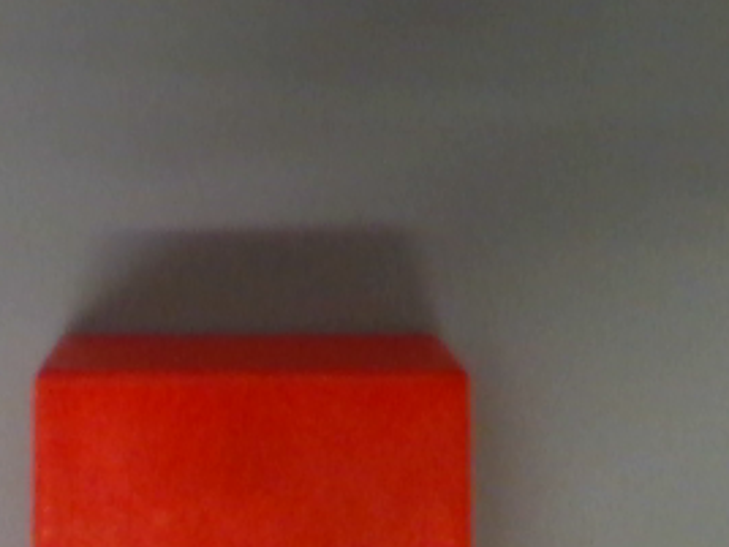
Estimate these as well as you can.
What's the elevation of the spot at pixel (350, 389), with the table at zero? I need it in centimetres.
2.1 centimetres.

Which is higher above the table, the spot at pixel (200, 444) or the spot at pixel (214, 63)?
The spot at pixel (200, 444).

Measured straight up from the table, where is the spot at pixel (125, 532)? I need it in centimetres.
2.0 centimetres.

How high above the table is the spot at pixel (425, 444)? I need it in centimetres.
2.1 centimetres.

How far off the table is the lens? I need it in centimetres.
18.8 centimetres.

